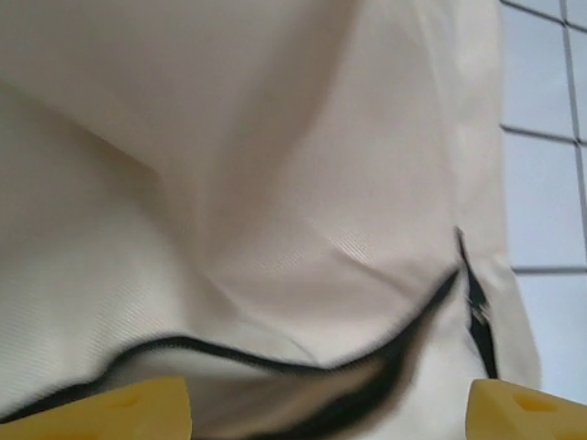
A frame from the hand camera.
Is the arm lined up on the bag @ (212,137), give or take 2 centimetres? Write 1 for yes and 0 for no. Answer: 0
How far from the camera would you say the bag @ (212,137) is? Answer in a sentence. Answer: Its depth is about 18.1 centimetres.
